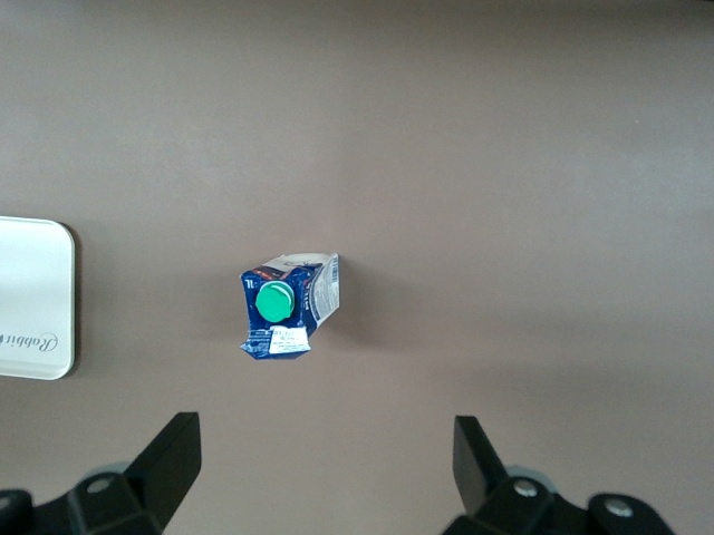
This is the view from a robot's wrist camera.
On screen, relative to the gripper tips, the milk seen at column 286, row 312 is higher.
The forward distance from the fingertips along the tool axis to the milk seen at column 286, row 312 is 21cm.
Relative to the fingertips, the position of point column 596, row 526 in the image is lower.
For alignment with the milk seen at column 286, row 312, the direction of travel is left.
